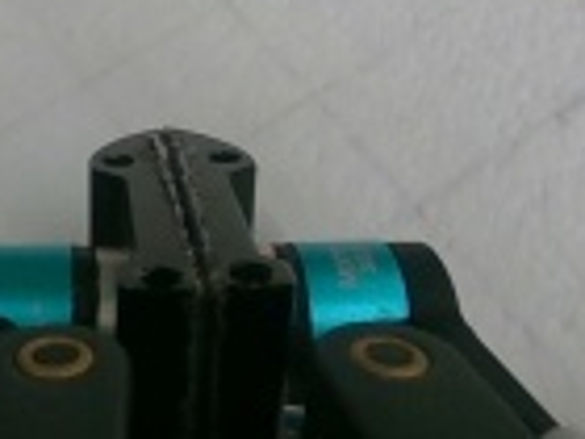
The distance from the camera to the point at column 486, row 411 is 68 millimeters.
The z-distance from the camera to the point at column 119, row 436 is 61 millimeters.
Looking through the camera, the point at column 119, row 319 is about 75 millimeters away.
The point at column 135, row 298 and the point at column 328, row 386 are 17 millimeters apart.
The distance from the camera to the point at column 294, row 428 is 81 millimeters.
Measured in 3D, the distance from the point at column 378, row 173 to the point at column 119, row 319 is 55 millimeters.
